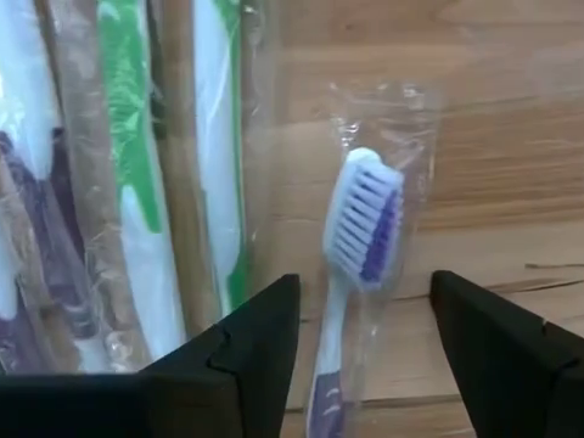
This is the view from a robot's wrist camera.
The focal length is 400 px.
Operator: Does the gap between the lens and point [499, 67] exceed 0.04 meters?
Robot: yes
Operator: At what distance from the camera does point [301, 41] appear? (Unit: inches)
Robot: 3.2
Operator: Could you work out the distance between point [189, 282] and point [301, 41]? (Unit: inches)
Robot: 2.5
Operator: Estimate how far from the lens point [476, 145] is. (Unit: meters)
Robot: 0.079
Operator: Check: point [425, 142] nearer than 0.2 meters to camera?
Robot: yes
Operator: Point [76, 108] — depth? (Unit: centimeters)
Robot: 9.4
